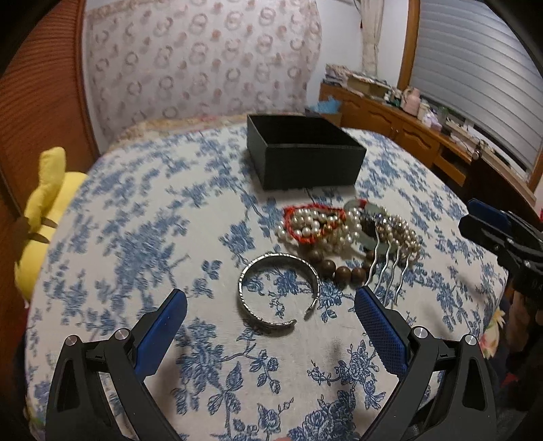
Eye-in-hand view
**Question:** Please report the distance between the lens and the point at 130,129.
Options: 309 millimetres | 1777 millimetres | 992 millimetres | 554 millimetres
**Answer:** 992 millimetres

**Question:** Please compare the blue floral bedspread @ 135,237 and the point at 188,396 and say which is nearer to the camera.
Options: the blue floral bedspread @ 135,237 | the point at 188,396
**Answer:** the point at 188,396

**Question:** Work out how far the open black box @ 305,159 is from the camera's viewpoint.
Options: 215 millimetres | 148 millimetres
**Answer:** 215 millimetres

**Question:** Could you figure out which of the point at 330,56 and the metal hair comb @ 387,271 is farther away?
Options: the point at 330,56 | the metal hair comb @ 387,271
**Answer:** the point at 330,56

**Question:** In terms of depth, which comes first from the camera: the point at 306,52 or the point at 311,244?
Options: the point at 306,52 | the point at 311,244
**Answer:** the point at 311,244

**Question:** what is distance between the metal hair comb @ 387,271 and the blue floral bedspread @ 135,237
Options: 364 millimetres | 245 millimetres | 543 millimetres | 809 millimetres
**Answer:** 245 millimetres

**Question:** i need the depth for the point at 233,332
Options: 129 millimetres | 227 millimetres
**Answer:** 129 millimetres

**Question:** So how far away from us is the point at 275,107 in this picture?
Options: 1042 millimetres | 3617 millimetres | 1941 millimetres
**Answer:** 1941 millimetres

